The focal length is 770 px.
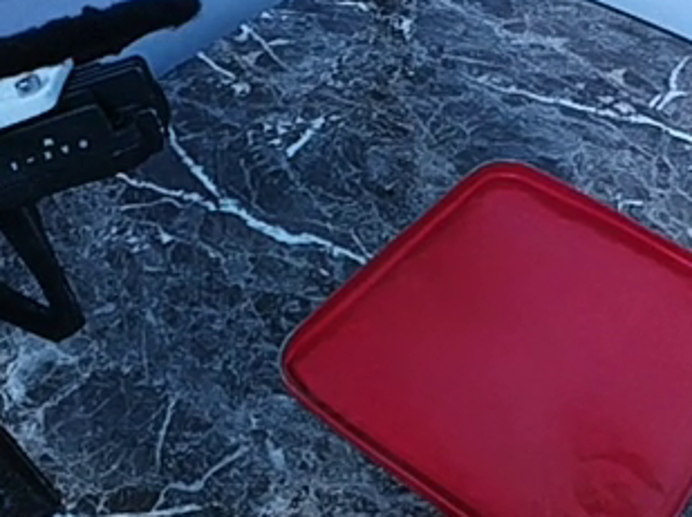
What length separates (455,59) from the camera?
0.503 m

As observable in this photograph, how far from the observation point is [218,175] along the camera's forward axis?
44.7cm

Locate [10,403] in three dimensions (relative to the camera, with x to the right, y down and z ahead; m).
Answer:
(-0.167, 0.073, 0.353)

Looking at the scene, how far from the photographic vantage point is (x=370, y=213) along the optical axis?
16.45 inches

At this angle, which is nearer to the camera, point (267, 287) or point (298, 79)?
point (267, 287)

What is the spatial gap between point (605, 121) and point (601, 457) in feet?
0.742

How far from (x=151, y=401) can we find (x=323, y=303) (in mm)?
95

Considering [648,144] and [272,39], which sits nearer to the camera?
[648,144]

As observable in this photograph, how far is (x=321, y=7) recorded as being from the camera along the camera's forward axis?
56.2 centimetres

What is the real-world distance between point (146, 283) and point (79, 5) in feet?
0.737

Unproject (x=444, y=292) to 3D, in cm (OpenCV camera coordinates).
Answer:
(4.8, 1.7, 37.5)

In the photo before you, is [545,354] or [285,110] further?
[285,110]

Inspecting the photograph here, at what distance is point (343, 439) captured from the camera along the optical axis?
1.078 feet

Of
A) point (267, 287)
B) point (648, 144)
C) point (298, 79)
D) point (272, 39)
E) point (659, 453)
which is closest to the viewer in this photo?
point (659, 453)

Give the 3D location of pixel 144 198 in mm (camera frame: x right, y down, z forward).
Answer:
(-119, -35, 441)

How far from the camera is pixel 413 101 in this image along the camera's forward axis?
1.564ft

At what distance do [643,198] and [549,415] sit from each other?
0.152 m

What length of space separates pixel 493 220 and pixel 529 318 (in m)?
0.066

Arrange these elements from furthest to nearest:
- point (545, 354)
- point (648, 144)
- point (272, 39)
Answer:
point (272, 39) > point (648, 144) > point (545, 354)

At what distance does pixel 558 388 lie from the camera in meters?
0.334

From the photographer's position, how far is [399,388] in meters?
0.342

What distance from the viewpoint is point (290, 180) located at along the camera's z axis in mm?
440

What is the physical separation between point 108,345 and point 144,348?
2.0cm
